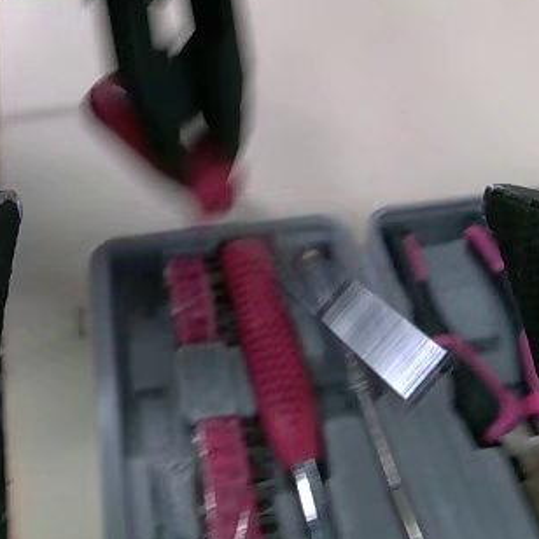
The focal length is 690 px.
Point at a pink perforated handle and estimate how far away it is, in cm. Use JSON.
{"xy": [273, 356], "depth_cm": 27.2}
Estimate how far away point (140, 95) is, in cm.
21.9
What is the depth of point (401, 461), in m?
0.247
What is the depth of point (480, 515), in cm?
23.3
